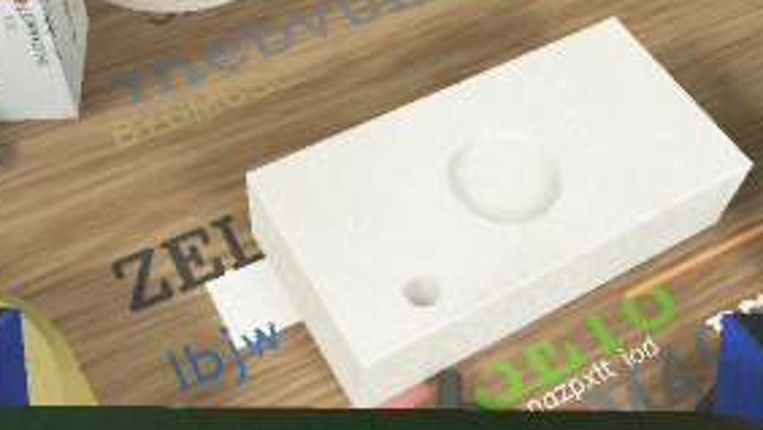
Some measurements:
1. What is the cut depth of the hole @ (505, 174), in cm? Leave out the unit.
0.4
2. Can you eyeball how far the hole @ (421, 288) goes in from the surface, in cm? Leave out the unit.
0.5
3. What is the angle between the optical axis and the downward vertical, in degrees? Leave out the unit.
33
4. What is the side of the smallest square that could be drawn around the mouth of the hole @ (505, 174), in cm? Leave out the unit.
3.3
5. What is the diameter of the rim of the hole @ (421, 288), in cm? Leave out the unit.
1.1
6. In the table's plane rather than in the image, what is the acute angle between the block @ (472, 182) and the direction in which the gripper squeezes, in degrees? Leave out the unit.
31
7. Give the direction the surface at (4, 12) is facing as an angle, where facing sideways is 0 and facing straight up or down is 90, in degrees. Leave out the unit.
0
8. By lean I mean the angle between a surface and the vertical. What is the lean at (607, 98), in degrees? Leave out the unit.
90
